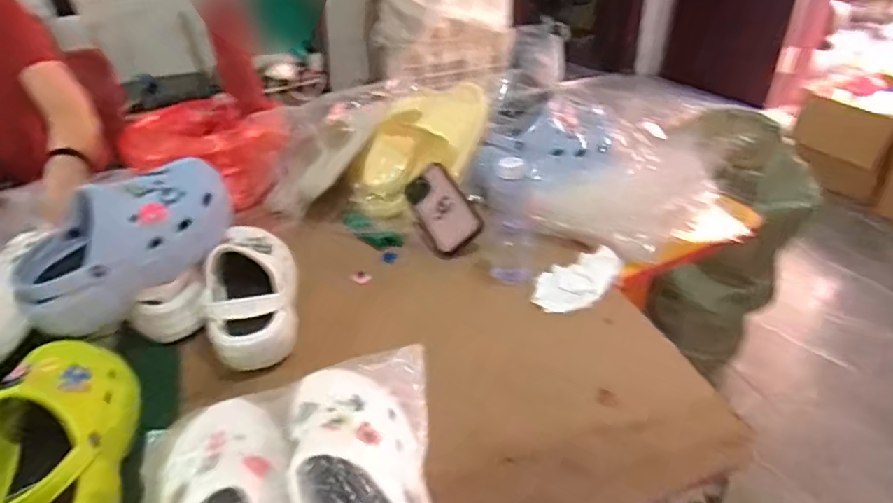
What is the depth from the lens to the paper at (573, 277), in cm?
74.1
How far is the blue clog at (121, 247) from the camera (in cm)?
66.9
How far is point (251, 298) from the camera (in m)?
0.669
